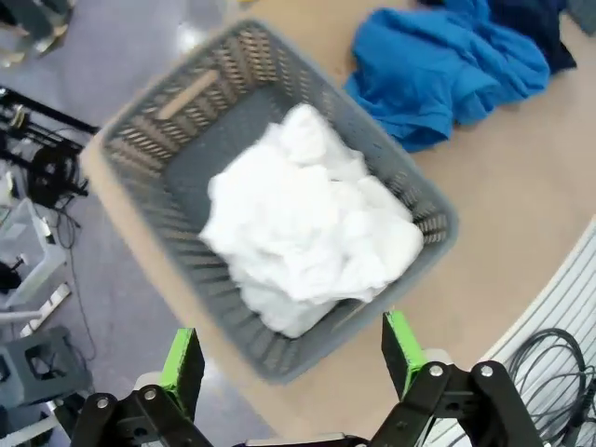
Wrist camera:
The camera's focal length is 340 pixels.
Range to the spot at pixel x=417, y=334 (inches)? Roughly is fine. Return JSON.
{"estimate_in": 15}
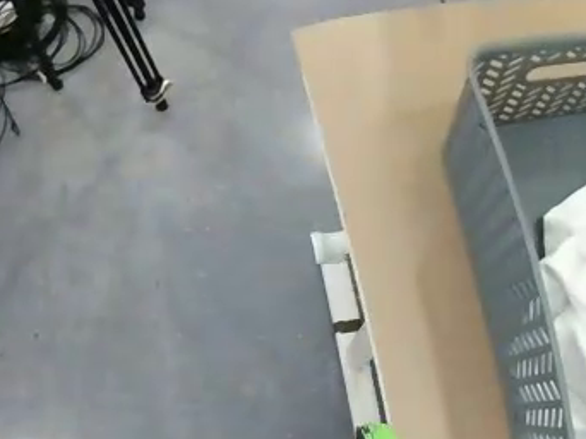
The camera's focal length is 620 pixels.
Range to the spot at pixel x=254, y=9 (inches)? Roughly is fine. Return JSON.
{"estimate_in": 63}
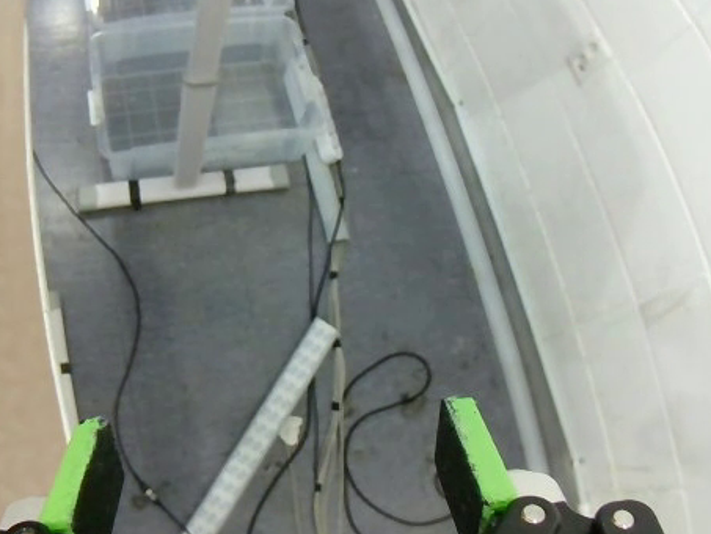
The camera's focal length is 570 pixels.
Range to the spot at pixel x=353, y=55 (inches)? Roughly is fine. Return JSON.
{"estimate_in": 63}
